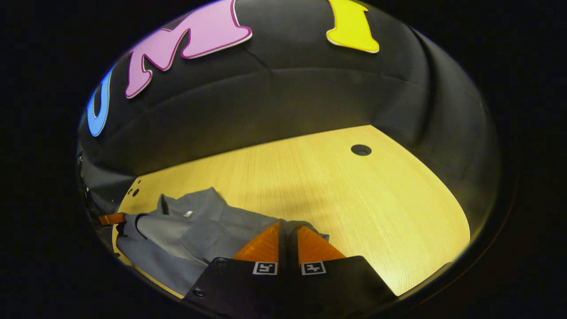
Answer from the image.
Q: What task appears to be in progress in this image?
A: Handling a garment, possibly folding it
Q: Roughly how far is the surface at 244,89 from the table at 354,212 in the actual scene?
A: 33.9cm.
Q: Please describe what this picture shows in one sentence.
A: A gripper with orange fingertips is positioned over a light wooden table on which a crumpled grey garment lies, with large colourful letters on a dark backdrop behind it.
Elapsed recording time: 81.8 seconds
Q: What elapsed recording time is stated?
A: The stated elapsed recording time is 81.8 seconds.
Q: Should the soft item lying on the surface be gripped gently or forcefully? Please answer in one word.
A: Gently
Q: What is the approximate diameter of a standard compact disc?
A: About 12 centimetres
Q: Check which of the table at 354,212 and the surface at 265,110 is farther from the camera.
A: The surface at 265,110.
